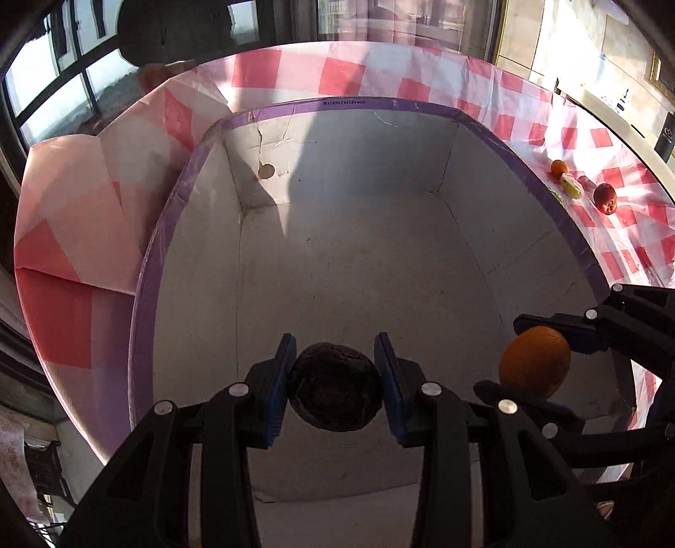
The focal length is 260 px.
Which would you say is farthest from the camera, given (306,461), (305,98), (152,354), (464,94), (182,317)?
(464,94)

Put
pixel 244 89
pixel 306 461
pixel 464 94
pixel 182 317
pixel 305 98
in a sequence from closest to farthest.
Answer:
pixel 182 317 → pixel 306 461 → pixel 244 89 → pixel 305 98 → pixel 464 94

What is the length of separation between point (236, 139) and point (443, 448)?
0.261 m

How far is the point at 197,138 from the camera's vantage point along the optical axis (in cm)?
21.3

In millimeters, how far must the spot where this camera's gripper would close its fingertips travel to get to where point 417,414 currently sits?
66

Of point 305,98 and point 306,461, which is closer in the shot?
point 306,461

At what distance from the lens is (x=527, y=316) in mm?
116

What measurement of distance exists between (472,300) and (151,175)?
0.927 ft

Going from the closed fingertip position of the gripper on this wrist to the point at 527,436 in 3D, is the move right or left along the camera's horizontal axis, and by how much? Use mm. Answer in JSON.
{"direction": "right", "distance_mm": 55}

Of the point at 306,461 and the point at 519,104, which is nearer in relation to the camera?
the point at 306,461

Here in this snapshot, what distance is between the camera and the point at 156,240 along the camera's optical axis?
0.115 metres

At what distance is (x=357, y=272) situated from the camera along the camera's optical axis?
9.48 inches

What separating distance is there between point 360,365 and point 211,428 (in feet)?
0.194

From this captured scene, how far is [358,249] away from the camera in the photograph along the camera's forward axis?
10.00 inches

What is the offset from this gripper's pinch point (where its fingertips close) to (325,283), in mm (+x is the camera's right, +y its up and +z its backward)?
(-10, 30, -104)

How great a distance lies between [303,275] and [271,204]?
0.102 meters

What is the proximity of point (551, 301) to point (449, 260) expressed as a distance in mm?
115

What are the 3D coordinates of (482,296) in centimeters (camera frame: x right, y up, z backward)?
(14.2, -1.8, -22.5)

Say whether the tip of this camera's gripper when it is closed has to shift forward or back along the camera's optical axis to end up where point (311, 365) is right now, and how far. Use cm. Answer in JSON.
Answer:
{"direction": "back", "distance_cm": 3.5}

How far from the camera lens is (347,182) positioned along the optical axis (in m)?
0.280

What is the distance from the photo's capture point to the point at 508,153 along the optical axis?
169mm

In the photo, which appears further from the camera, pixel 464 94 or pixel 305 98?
pixel 464 94

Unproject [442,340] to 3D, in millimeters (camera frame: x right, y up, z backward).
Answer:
(90, -53, -204)

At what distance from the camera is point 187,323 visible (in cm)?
13.6

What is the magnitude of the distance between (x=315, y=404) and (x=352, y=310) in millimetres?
133

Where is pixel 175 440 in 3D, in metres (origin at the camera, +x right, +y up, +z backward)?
(-0.046, -0.047, -0.053)

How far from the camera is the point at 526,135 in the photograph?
0.377m
